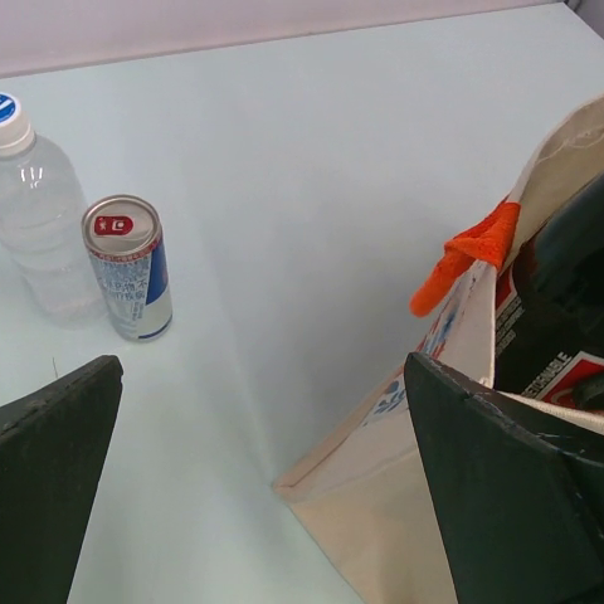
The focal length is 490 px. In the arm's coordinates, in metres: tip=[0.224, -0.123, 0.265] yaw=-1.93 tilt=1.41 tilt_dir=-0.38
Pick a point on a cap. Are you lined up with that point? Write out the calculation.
Cap: at (1, 128)
Going straight down, the gripper lands at: (234, 500)
Offset right in the picture ≈ -0.137 m
Offset up in the picture ≈ 0.158 m
Picture right, in the arm's axes = (cos(yaw), sin(yaw)) = (cos(-1.93), sin(-1.93)) = (-0.352, -0.936)
Picture up, in the arm's axes = (-sin(yaw), cos(yaw)) = (0.936, -0.352)
Move = offset right * picture right + offset up * picture up = -0.137 * (-0.352, -0.936) + 0.158 * (0.936, -0.352) = (0.196, 0.073) m
Target = tip + move = (0.224, -0.123) + (0.196, 0.073) = (0.420, -0.050) m
Length of the move = sqrt(0.196^2 + 0.073^2) = 0.209 m
Lined up (within 0.02 m)? 0.209 >= 0.02, so no
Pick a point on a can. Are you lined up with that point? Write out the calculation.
Can: at (121, 225)
Going straight down, the gripper lands at: (234, 500)
Offset right in the picture ≈ -0.084 m
Offset up in the picture ≈ 0.152 m
Picture right, in the arm's axes = (cos(yaw), sin(yaw)) = (cos(-1.93), sin(-1.93)) = (-0.352, -0.936)
Picture up, in the arm's axes = (-sin(yaw), cos(yaw)) = (0.936, -0.352)
Move = offset right * picture right + offset up * picture up = -0.084 * (-0.352, -0.936) + 0.152 * (0.936, -0.352) = (0.172, 0.025) m
Target = tip + move = (0.224, -0.123) + (0.172, 0.025) = (0.396, -0.098) m
Length of the move = sqrt(0.172^2 + 0.025^2) = 0.174 m
Lined up (within 0.02 m)? 0.174 >= 0.02, so no
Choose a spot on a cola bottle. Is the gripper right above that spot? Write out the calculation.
Cola bottle: at (580, 298)
Going straight down, the gripper lands at: (234, 500)
Offset right in the picture ≈ 0.107 m
Offset up in the picture ≈ 0.024 m
Picture right, in the arm's axes = (cos(yaw), sin(yaw)) = (cos(-1.93), sin(-1.93)) = (-0.352, -0.936)
Picture up, in the arm's axes = (-sin(yaw), cos(yaw)) = (0.936, -0.352)
Move = offset right * picture right + offset up * picture up = 0.107 * (-0.352, -0.936) + 0.024 * (0.936, -0.352) = (-0.015, -0.109) m
Target = tip + move = (0.224, -0.123) + (-0.015, -0.109) = (0.209, -0.232) m
Length of the move = sqrt((-0.015)^2 + (-0.109)^2) = 0.110 m
Lined up (within 0.02 m)? 0.110 >= 0.02, so no
